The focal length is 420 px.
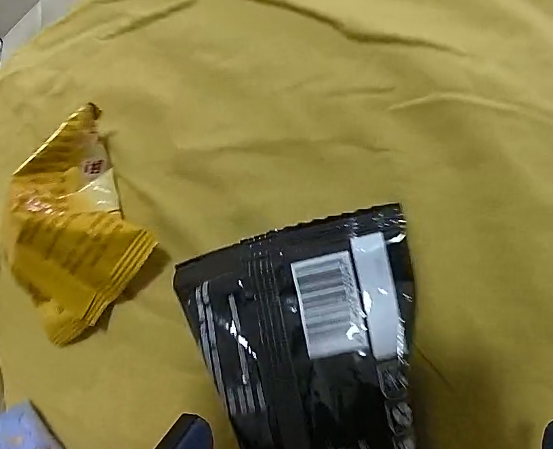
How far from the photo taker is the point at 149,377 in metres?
0.157

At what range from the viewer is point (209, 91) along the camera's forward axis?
0.527 feet

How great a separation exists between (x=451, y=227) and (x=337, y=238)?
0.126ft

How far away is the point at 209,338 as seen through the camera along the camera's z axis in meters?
0.125

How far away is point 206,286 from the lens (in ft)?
0.422

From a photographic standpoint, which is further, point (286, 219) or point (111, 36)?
point (111, 36)

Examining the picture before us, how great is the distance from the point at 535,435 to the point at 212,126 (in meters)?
0.162

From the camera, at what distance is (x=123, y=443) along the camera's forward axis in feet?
0.520

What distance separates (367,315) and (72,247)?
11.4cm

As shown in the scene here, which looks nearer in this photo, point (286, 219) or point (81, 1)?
point (286, 219)

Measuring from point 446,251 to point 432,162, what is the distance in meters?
0.030

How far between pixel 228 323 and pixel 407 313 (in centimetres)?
5.4

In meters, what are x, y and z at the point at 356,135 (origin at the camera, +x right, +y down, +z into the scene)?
(0.026, -0.031, 0.139)

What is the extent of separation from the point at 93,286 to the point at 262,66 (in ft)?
0.350

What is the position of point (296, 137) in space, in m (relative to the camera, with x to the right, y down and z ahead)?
(0.006, -0.031, 0.146)

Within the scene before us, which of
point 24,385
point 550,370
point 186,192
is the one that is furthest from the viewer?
point 24,385

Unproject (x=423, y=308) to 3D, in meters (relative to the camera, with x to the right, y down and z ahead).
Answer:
(0.046, 0.026, 0.125)

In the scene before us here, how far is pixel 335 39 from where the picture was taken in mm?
148

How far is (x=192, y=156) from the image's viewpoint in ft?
0.520

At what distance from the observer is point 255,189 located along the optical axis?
0.148m

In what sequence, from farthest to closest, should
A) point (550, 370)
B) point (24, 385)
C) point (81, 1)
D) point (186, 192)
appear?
point (81, 1) > point (24, 385) > point (186, 192) > point (550, 370)

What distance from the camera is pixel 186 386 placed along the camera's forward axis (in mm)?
151

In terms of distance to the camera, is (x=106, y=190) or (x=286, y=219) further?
(x=106, y=190)
